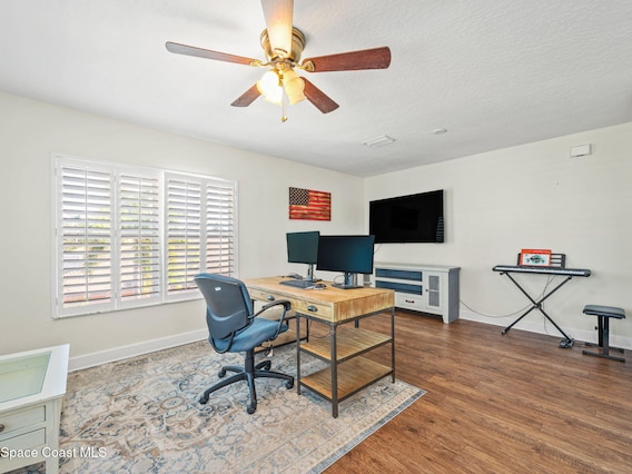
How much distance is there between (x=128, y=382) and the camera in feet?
8.08

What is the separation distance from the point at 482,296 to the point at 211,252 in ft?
13.1

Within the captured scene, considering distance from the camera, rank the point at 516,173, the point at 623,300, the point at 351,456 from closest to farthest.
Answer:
1. the point at 351,456
2. the point at 623,300
3. the point at 516,173

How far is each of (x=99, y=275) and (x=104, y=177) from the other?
1018mm

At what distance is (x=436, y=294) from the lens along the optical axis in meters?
4.32

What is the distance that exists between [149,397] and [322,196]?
3.80m

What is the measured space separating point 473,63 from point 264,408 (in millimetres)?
3000

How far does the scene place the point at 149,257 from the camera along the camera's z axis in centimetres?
312

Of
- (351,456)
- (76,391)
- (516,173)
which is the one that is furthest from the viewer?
(516,173)

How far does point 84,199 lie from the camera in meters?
2.74

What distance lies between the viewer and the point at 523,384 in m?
2.43

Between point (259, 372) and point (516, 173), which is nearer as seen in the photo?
point (259, 372)

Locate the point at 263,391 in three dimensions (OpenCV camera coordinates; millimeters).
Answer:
(-449, 1298, 2321)

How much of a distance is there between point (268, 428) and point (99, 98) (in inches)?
122

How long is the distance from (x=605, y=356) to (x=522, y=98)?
9.07 ft

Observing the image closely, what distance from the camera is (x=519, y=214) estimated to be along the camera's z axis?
3.91 metres

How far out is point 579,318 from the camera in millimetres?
3458

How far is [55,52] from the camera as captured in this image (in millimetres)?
1872

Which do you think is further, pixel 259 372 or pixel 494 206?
pixel 494 206

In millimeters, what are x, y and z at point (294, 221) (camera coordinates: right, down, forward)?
(-368, -250, 4600)

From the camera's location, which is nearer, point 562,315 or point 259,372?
point 259,372

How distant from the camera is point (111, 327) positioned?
290cm

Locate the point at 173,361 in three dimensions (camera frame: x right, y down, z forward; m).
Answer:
(-1.52, 1.31, 2.90)
